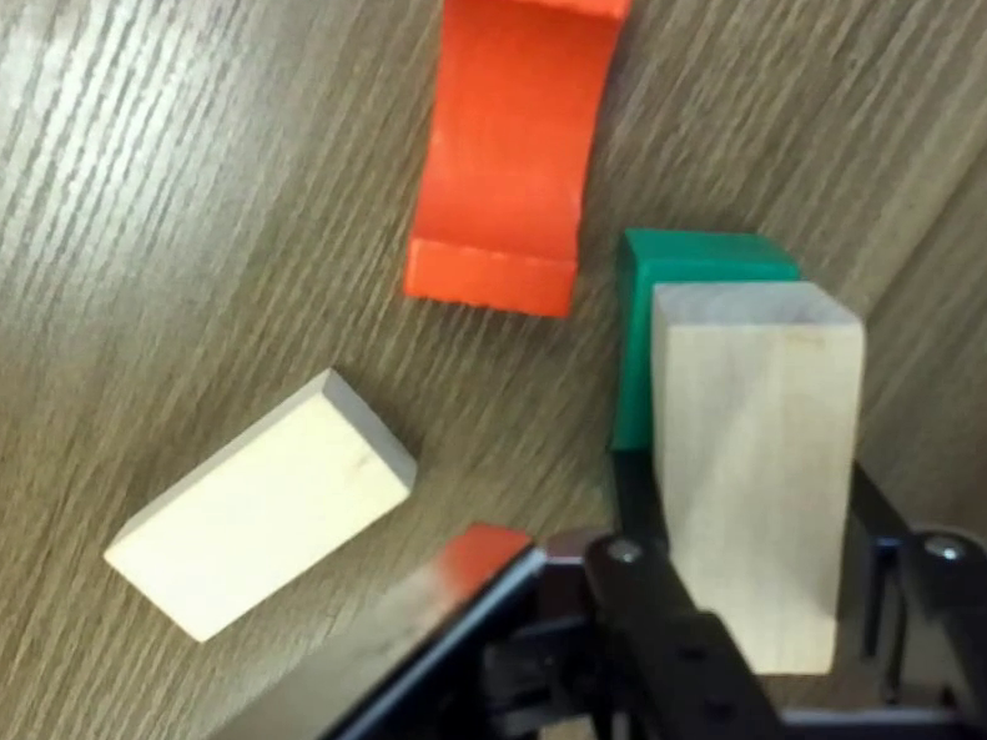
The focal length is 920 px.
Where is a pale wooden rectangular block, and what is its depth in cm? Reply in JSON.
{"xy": [760, 456], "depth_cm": 14.9}
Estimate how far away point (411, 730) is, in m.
0.101
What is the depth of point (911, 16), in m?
0.175
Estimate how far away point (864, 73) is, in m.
0.178
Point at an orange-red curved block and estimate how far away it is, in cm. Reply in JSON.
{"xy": [510, 144], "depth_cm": 16.7}
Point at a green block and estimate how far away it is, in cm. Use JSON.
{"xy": [710, 256], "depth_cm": 17.1}
